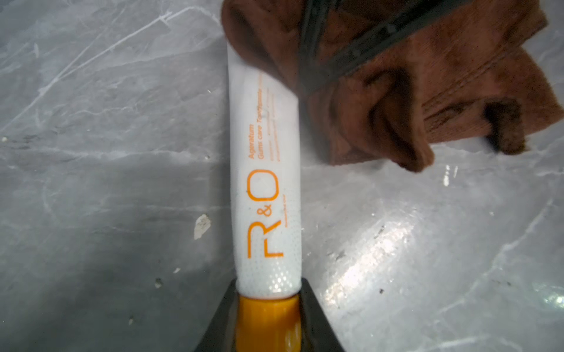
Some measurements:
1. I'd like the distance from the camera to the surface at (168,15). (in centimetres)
14.0 cm
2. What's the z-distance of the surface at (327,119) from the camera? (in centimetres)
10.2 cm
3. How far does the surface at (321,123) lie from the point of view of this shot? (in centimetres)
10.5 cm
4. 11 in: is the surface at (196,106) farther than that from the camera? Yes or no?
no
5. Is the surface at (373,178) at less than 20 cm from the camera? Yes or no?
yes
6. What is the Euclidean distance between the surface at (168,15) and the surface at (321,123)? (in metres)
0.134 m
